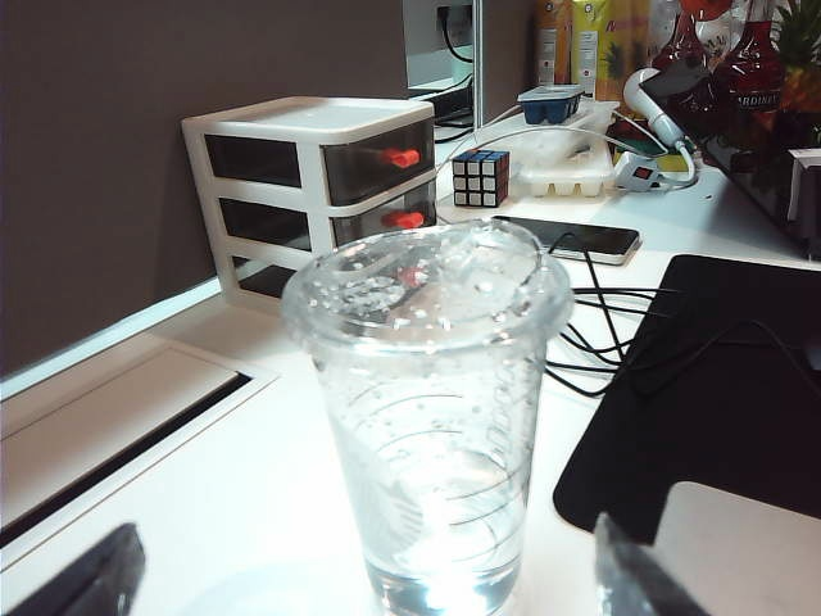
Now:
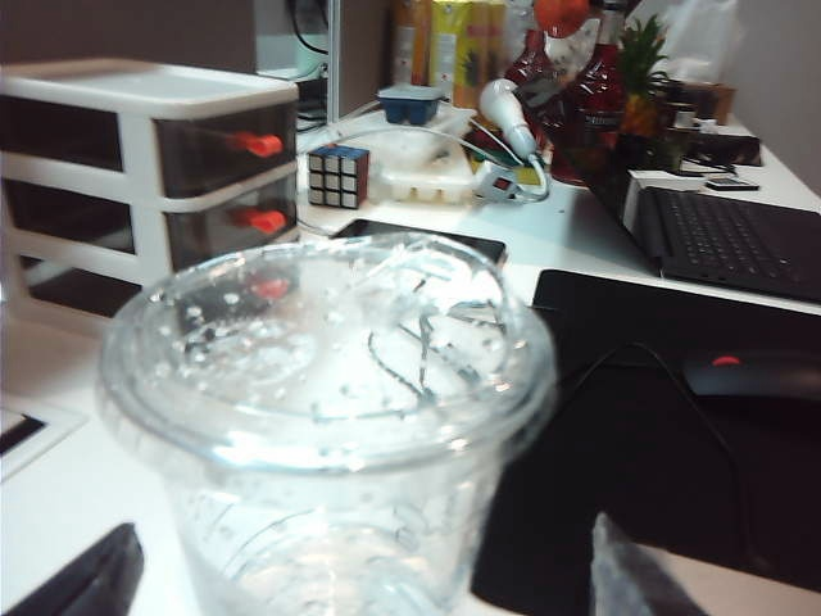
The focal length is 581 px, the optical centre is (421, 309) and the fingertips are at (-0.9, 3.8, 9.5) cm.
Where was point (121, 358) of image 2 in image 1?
[292, 299]
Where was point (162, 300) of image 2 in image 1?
[317, 267]
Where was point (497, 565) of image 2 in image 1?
[576, 489]
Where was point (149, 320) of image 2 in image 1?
[308, 278]
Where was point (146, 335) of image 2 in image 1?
[306, 286]
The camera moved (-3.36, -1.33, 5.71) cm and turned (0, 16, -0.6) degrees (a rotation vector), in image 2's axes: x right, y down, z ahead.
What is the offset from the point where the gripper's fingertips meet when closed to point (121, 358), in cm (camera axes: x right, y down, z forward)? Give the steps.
Same point in image 1: (292, 299)
Lens distortion: small
With the camera's turn undone = (292, 299) rotated by (0, -16, 0.6) degrees = (105, 295)
Disparity in y = 295 - 358 = -63 px
Pixels from centre = 295 - 309 = -14 px
Depth = (focal length * move down - pixels from centre * move ahead) / disparity = (581 * (-1.33) - (-14) * 5.71) / (-63) = (-772.73 - (-79.94)) / (-63) = -692.79 / (-63) = 11.0 cm
Right of the camera = (x - centre x) * depth / focal length = (121 - 421) * 11.0 / 581 = -5.7 cm
Down from the camera = (y - centre y) * depth / focal length = (358 - 309) * 11.0 / 581 = 0.9 cm
Offset = (right, down, depth) - fingertips = (-5.7, 0.9, 11.0) - (-0.9, 3.8, 9.5) = (-4.8, -2.9, 1.5) cm
Is that point where the fingertips would close? no
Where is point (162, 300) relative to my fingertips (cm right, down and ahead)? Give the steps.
Same point in image 1: (317, 267)
Lens distortion: small
With the camera's turn undone = (317, 267) rotated by (0, -16, 0.6) degrees = (136, 261)
Disparity in y = 261 - 300 = -39 px
Pixels from centre = 261 - 309 = -48 px
Depth = (focal length * move down - pixels from centre * move ahead) / disparity = (581 * (-1.33) - (-48) * 5.71) / (-39) = (-772.73 - (-274.08)) / (-39) = -498.65 / (-39) = 12.8 cm
Right of the camera = (x - centre x) * depth / focal length = (162 - 421) * 12.8 / 581 = -5.7 cm
Down from the camera = (y - centre y) * depth / focal length = (300 - 309) * 12.8 / 581 = -0.2 cm
Offset = (right, down, depth) - fingertips = (-5.7, -0.2, 12.8) - (-0.9, 3.8, 9.5) = (-4.8, -4.0, 3.3) cm
Is that point where the fingertips would close? no
